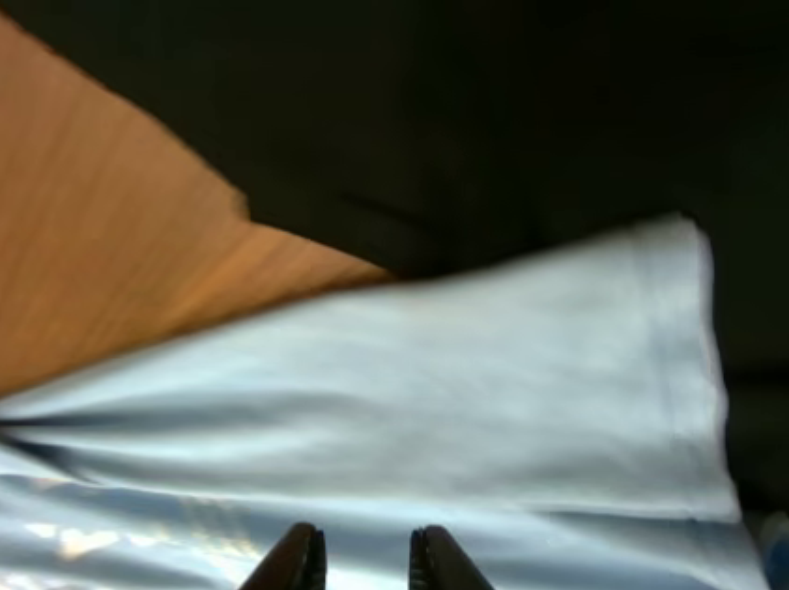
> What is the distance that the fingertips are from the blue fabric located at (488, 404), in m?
0.154 meters
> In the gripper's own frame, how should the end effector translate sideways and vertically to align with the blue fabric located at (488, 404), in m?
0.048 meters right, 0.054 meters down
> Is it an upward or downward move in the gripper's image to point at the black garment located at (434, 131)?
up
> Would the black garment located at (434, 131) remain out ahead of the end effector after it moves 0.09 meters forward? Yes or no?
yes
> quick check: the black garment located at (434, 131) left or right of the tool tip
right
